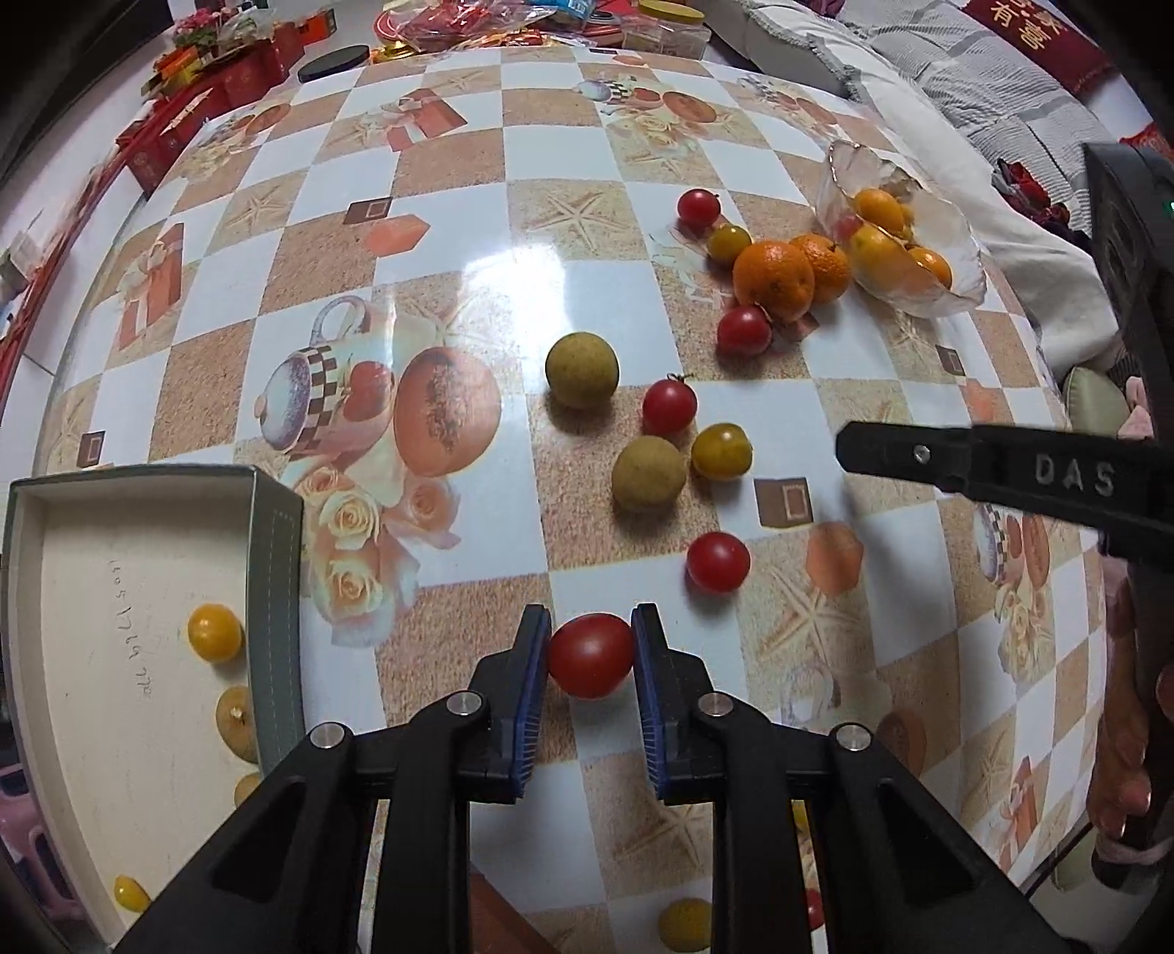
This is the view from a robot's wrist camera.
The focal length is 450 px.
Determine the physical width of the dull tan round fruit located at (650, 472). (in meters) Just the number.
0.024

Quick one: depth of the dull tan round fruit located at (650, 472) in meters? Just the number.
0.142

